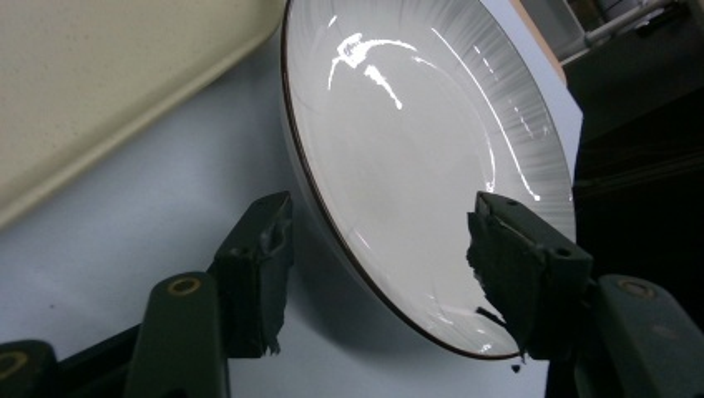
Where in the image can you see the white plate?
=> (415, 150)
